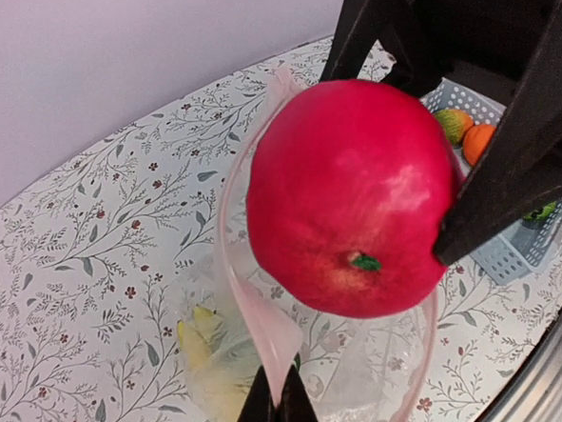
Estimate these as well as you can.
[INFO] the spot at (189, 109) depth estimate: 57.2 cm
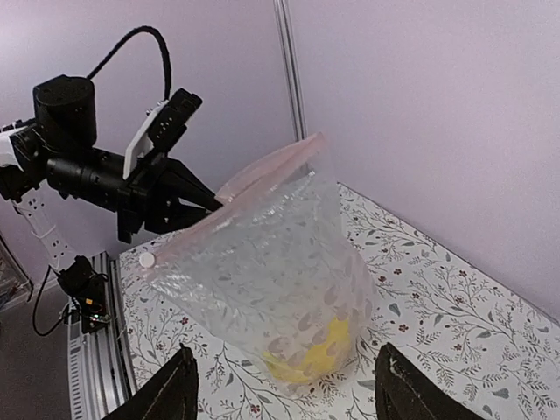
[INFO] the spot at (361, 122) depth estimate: 73.3 cm
